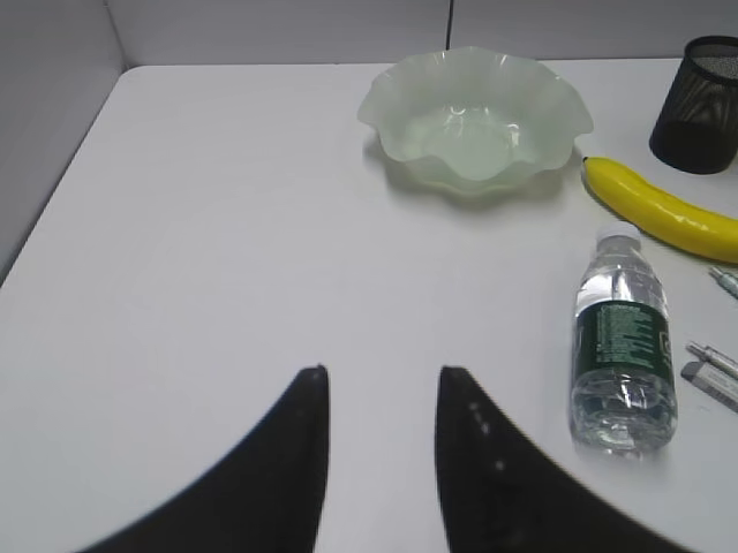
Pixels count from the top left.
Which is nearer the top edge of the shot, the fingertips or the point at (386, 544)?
the fingertips
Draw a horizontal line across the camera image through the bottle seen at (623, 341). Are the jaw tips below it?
yes
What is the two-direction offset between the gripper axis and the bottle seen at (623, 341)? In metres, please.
0.146 to the right, then 0.093 down
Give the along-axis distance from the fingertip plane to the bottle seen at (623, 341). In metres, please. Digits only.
0.199
